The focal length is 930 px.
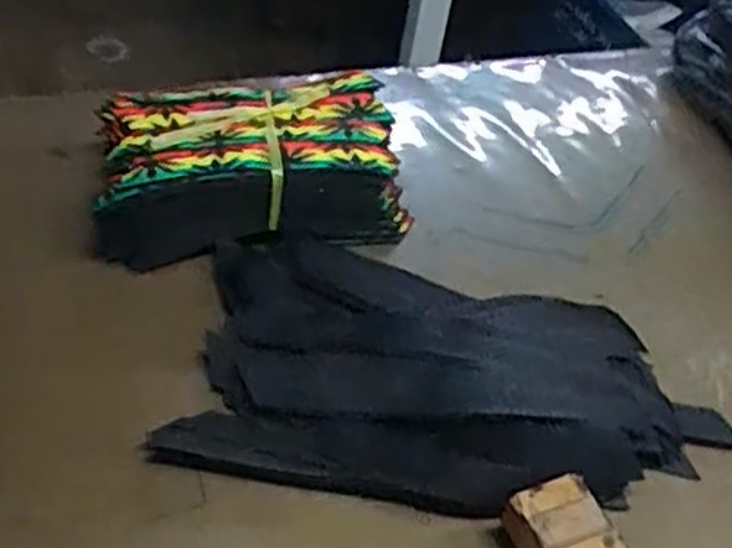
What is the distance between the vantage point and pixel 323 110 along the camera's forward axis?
0.60 metres

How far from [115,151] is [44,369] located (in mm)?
144

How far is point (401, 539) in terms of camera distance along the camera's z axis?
1.487 ft

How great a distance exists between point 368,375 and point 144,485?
0.416 feet

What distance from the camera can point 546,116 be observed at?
0.73m

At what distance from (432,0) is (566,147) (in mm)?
869

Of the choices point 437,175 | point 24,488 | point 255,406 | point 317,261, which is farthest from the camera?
point 437,175

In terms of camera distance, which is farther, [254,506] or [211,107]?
[211,107]

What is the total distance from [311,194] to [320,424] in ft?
0.51

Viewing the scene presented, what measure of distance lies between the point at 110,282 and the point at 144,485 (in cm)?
15.3

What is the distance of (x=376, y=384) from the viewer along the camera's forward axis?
18.90 inches

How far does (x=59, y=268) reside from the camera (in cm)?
57.5

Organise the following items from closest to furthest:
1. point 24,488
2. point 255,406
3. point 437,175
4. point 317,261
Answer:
1. point 24,488
2. point 255,406
3. point 317,261
4. point 437,175

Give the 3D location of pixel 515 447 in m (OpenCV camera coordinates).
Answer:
(0.071, 0.084, 0.458)

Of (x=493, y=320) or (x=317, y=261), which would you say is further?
(x=317, y=261)

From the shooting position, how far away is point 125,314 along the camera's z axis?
54.9 centimetres

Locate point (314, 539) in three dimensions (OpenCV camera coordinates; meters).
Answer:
(-0.026, 0.130, 0.452)

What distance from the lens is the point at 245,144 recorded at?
56.5cm

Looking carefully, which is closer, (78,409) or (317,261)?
(78,409)

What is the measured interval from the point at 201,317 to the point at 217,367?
3.7 cm

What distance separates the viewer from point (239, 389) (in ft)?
1.64

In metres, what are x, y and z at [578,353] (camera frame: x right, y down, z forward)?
(0.108, 0.041, 0.488)

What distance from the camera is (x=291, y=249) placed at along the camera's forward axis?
1.833 feet
